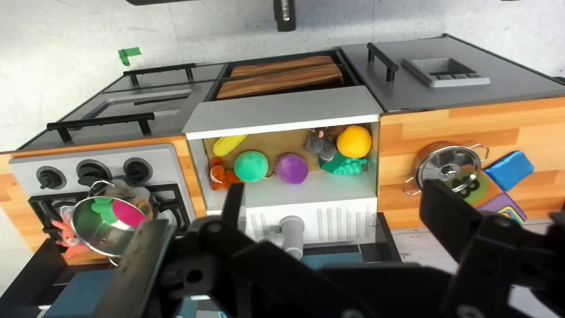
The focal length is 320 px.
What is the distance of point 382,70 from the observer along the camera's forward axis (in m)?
0.716

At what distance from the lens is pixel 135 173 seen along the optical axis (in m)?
0.545

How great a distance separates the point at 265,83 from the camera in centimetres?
74.9

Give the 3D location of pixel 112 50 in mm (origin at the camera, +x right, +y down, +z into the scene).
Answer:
(-531, -343, 1012)

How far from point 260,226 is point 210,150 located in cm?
18.4

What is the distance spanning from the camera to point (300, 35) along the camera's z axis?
963 millimetres

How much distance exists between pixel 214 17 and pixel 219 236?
976 millimetres

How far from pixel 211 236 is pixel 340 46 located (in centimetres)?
93.9

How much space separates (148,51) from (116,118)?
20.02 inches

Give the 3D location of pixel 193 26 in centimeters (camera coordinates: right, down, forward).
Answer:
(-26.6, -39.9, 97.1)

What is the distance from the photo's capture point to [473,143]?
54.9 cm

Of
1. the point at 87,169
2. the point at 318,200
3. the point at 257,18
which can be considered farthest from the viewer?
the point at 257,18

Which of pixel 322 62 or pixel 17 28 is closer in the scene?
pixel 322 62

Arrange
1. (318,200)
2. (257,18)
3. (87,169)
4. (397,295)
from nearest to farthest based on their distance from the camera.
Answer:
(397,295), (87,169), (318,200), (257,18)

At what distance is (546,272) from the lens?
0.100 metres

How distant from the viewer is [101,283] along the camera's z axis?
1.929ft

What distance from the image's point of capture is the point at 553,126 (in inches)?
20.81

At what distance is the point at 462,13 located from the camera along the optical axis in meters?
0.915

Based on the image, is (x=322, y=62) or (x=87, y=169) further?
(x=322, y=62)

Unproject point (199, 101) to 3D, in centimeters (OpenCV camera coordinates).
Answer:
(-18.0, -12.6, 69.9)

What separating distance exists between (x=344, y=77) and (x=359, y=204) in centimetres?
30.5

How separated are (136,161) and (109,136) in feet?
0.276
